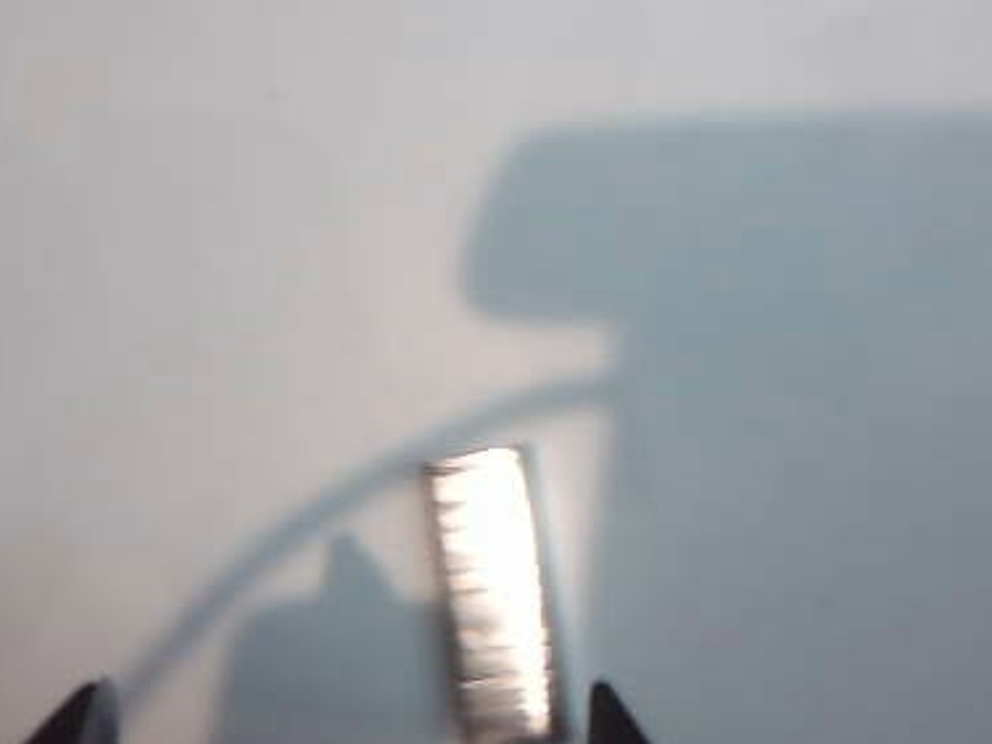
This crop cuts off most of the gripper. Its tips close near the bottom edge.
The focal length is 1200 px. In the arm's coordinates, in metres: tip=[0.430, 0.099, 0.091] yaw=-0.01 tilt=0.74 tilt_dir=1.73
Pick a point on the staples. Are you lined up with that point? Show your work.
Staples: pixel (489, 600)
Going straight down, the gripper lands at: (455, 627)
Gap right in the image ~ 0.005 m
Gap up in the image ~ 0.003 m
Image right, in the arm's axes = (cos(yaw), sin(yaw)) = (cos(-0.01), sin(-0.01)) = (1.000, -0.010)
Image up, in the arm's axes = (-sin(yaw), cos(yaw)) = (0.010, 1.000)
Move = gap right * image right + gap up * image up = 0.005 * (1.000, -0.010) + 0.003 * (0.010, 1.000) = (0.005, 0.003) m
Target = tip + move = (0.430, 0.099) + (0.005, 0.003) = (0.435, 0.102) m
Distance to move = sqrt(0.005**2 + 0.003**2) = 0.006 m
Lined up (within 0.02 m)? 0.006 < 0.02, so yes
